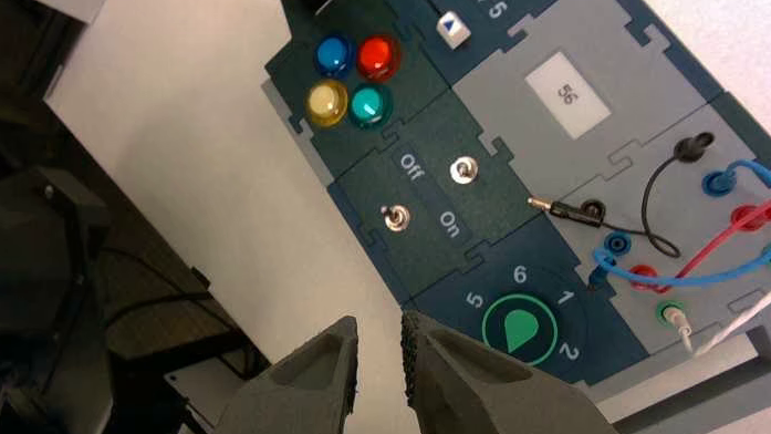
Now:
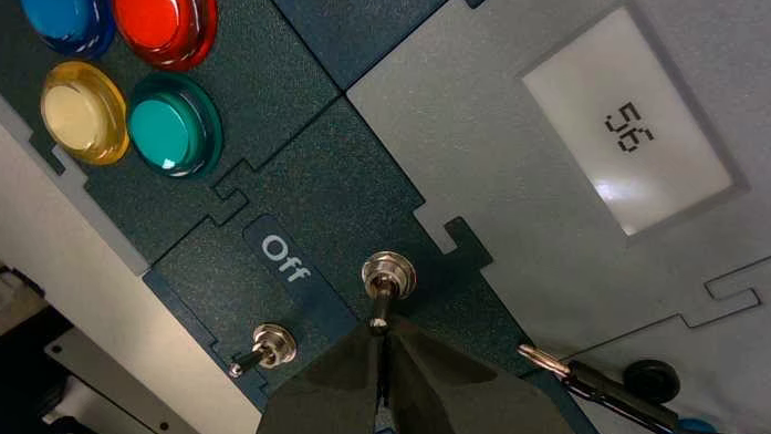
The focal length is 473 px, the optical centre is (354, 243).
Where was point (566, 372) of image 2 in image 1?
[550, 205]
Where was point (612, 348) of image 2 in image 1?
[573, 195]
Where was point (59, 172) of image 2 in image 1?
[299, 132]
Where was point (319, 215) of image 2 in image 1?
[432, 142]
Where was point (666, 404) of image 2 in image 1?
[604, 225]
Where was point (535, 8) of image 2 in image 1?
[527, 52]
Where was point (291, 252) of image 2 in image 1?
[415, 163]
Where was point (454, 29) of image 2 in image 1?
[497, 60]
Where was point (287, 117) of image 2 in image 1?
[423, 98]
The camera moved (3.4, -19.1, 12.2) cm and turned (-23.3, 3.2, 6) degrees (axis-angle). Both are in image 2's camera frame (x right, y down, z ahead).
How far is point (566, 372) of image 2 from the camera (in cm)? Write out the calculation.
Same point in image 1: (550, 205)
Lens distortion: small
Corrected for the turn = (550, 205) rotated by (23.3, -3.2, -6) degrees = (527, -26)
Shift in y = -26 − 372 = -398 px
Pixels from centre = -26 − 243 = -269 px
Depth = (focal length × move down − pixels from centre × move ahead) ÷ shift = (473 × (-19.1) − (-269) × 12.2) ÷ (-398) = (-9034.3 − (-3281.8)) ÷ (-398) = -5752.5 ÷ (-398) = 14.5 cm
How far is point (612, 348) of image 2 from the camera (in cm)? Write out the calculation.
Same point in image 1: (573, 195)
Lens distortion: small
Corrected for the turn = (573, 195) rotated by (23.3, -3.2, -6) degrees = (553, -42)
Shift in y = -42 − 348 = -390 px
Pixels from centre = -42 − 243 = -285 px
Depth = (focal length × move down − pixels from centre × move ahead) ÷ shift = (473 × (-19.1) − (-285) × 12.2) ÷ (-390) = (-9034.3 − (-3477)) ÷ (-390) = -5557.3 ÷ (-390) = 14.2 cm
